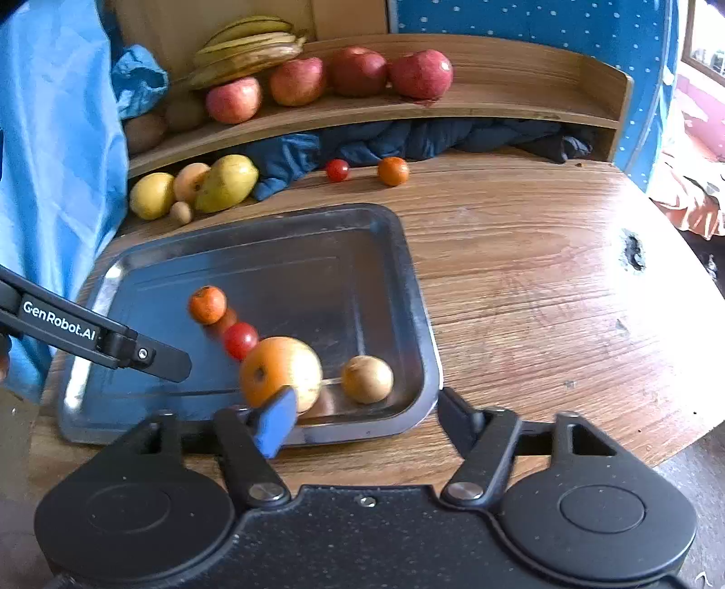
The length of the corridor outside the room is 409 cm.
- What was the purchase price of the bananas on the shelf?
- The price of the bananas cannot be determined from the photo.
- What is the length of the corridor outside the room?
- The corridor outside the room is 409 cm long.
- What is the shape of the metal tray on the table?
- The metal tray is rectangular with rounded corners.
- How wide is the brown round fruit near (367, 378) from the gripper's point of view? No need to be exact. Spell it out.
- Three centimetres.
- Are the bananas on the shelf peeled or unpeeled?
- Unpeeled
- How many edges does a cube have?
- Twelve edges
